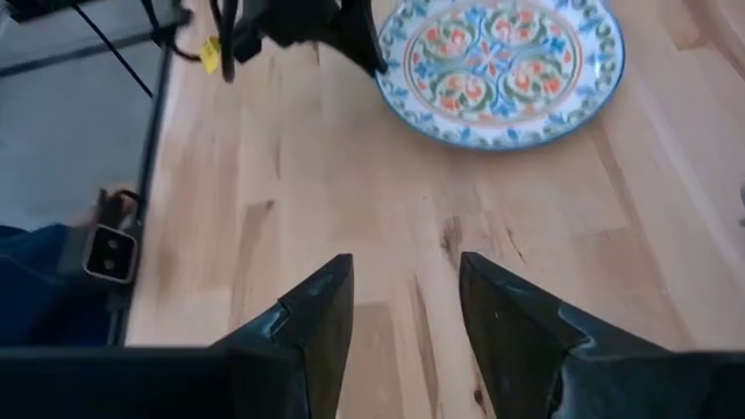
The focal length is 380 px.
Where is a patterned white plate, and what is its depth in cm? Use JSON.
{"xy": [505, 65], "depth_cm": 33.5}
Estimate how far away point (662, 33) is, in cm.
32.0
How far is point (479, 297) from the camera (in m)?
0.089
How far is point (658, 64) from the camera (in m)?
0.309
